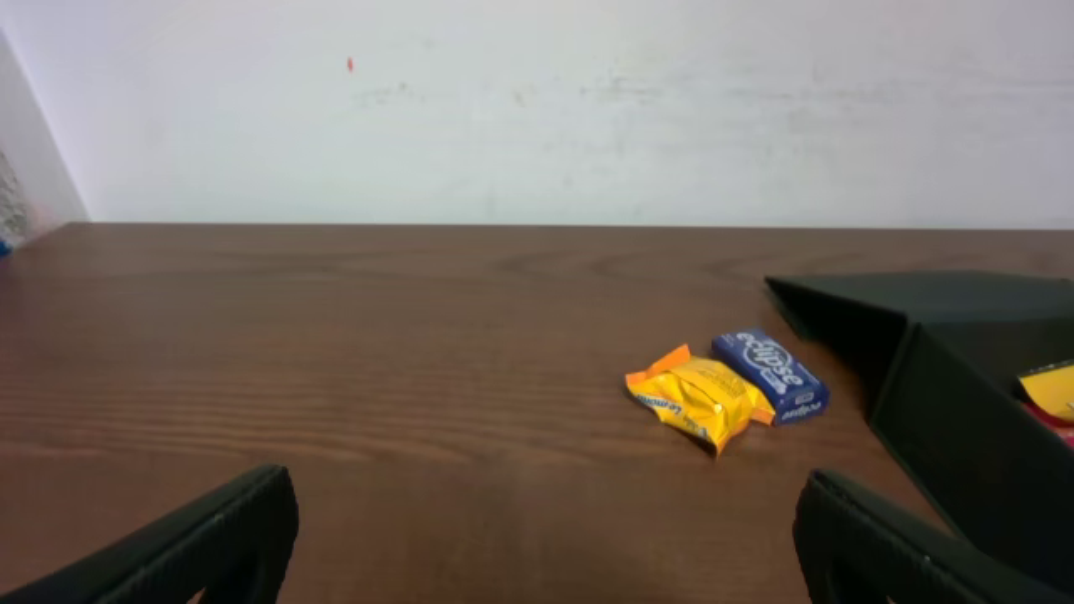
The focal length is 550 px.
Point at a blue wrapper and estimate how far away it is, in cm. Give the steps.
Position in the image: (750, 353)
Endpoints: (737, 332), (809, 416)
Size in the image = √((809 − 737)² + (416 − 332)²) = 111 px
Actual size ≈ 7.2 cm
Depth = focal length × actual size ÷ size in the image = 550 × 7.2 ÷ 111 = 35.7 cm
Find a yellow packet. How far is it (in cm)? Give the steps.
Position in the image: (695, 393)
Endpoints: (678, 427), (723, 365)
Size in the image = √((723 − 678)² + (427 − 365)²) = 77 px
Actual size ≈ 5.0 cm
Depth = focal length × actual size ÷ size in the image = 550 × 5.0 ÷ 77 = 35.7 cm
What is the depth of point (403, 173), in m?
0.592
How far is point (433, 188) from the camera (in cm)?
60.1
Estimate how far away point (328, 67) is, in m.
0.537
